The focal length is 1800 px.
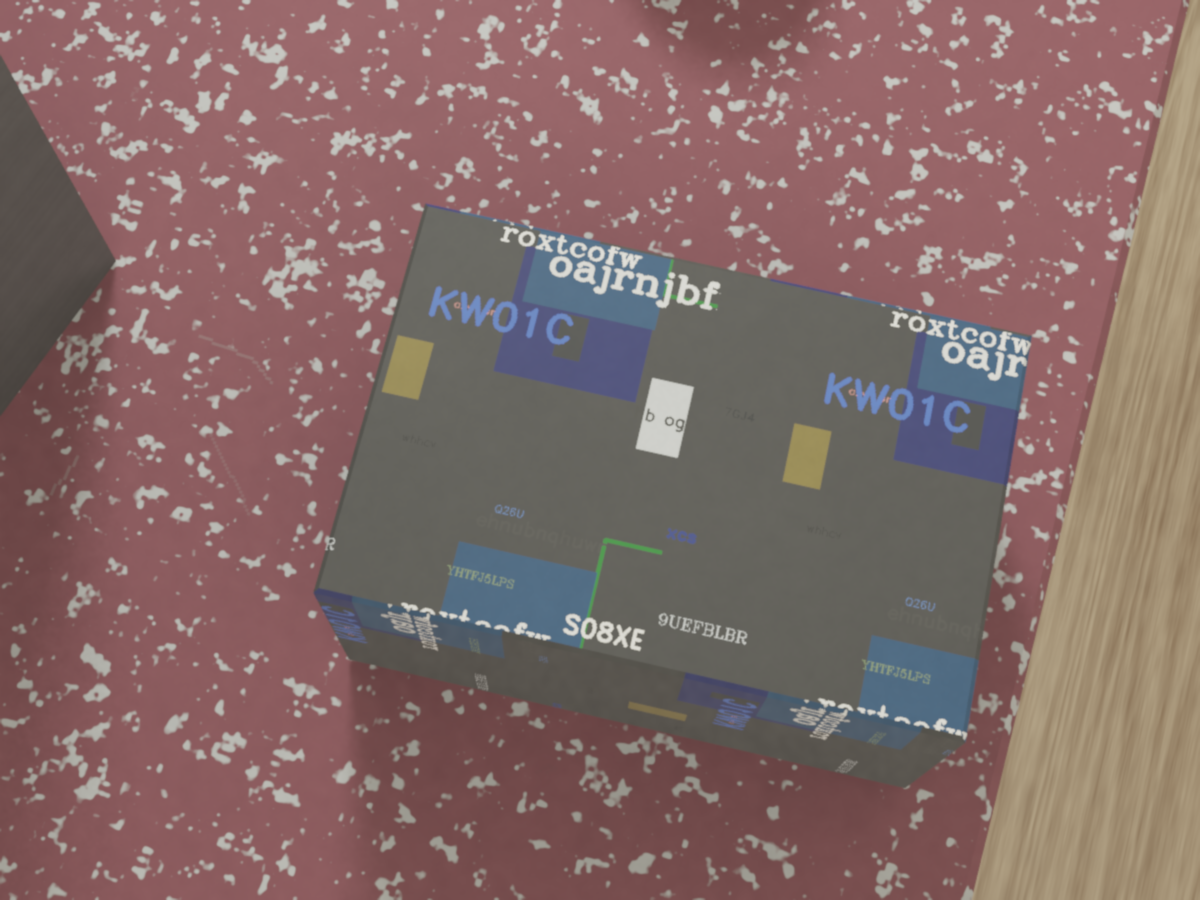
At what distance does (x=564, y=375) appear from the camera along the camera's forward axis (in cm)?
29.2

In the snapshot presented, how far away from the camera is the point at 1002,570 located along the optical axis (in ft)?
1.107

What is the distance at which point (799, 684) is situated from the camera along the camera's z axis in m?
0.277

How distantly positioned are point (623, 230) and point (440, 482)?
0.302ft

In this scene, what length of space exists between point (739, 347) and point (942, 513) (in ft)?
0.139

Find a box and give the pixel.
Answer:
[678,497]

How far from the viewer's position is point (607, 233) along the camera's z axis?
14.08 inches

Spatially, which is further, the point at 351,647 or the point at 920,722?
the point at 351,647

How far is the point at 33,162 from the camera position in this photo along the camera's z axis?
0.306 metres

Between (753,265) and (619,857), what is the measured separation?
0.387 ft

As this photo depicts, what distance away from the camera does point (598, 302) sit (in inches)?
11.66

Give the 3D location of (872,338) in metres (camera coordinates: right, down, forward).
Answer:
(0.045, -0.018, 0.295)

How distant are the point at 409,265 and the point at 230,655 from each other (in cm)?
8.3

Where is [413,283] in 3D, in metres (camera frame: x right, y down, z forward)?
(-0.031, -0.027, 0.297)

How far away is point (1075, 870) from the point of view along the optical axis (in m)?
1.088

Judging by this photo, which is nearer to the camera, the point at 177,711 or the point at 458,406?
the point at 458,406

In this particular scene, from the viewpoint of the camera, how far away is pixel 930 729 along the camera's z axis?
275mm

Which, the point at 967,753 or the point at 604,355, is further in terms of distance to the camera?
the point at 967,753
